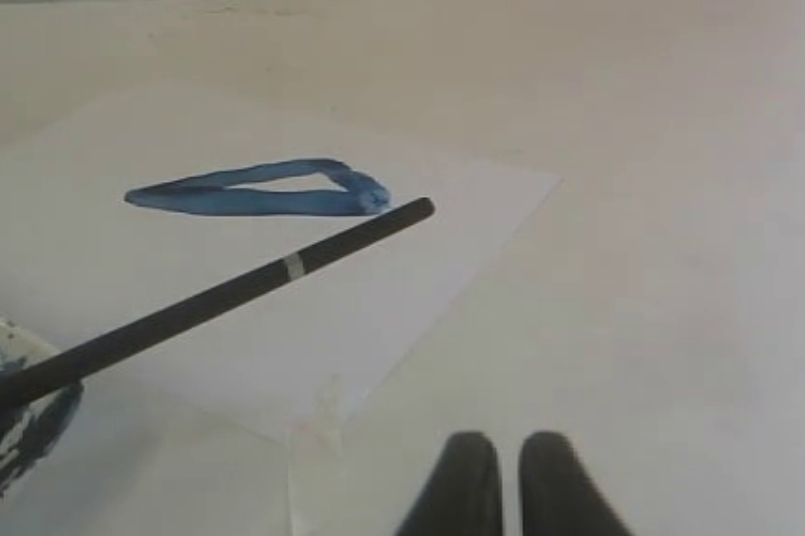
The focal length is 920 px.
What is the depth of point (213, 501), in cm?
32.0
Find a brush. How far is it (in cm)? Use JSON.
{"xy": [213, 298], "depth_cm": 33.3}
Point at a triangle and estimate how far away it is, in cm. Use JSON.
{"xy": [258, 190], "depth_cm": 48.5}
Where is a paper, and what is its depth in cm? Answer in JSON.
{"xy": [418, 258], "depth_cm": 43.0}
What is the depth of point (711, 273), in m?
0.411
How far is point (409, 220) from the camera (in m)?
0.363
